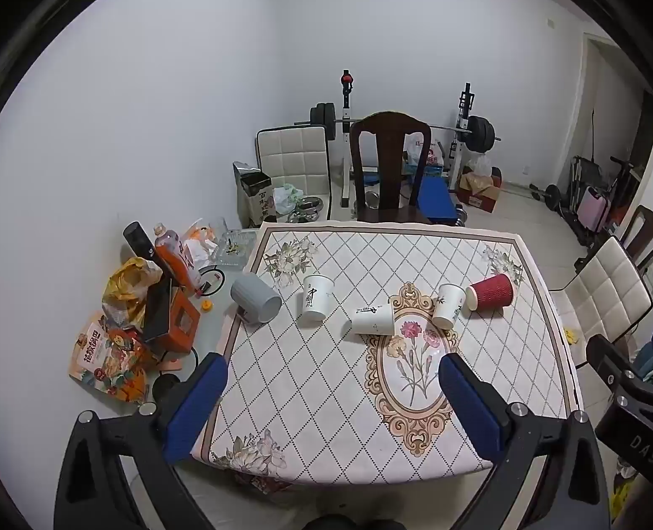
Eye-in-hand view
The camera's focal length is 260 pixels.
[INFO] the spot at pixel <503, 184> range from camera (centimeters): 232.6
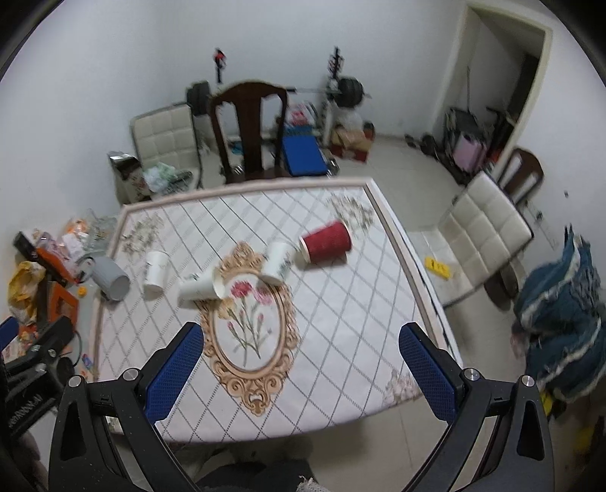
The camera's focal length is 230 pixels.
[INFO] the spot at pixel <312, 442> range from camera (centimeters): 86.7
